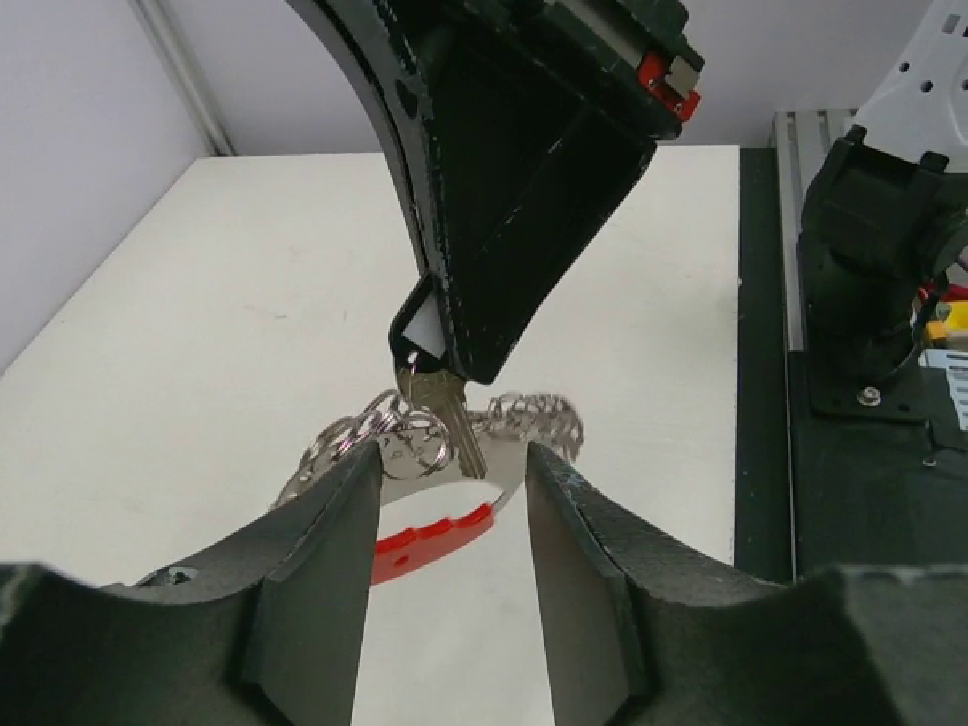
- Exercise: find the lateral displacement from the fingertips to the key seen at [435, 405].
- Something like 0.005 meters left.
- How far does the arm still need to advance before the fingertips are even with the key seen at [435, 405]?
- About 0.031 meters.
